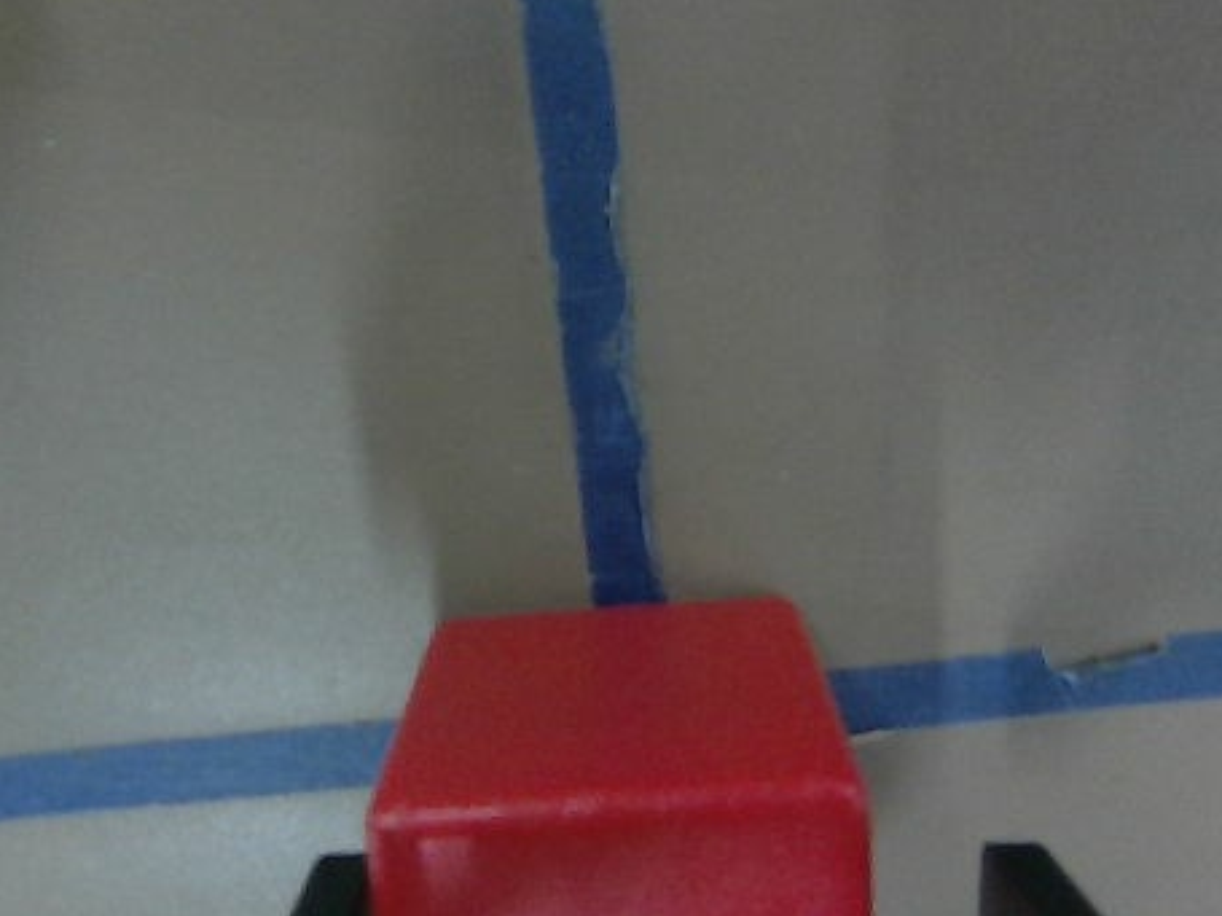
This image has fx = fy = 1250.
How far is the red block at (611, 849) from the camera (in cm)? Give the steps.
Physical span ≈ 4.8 cm
Edge pixels: (369, 855), (865, 844)
Span in pixels = √((865 - 369)² + (855 - 844)²) = 496 px
Depth = focal length × physical span / span in pixels = 1250 × 4.8 / 496 = 12.1 cm
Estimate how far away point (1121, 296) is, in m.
0.154
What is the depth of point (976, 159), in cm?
15.0
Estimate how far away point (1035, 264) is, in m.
0.154
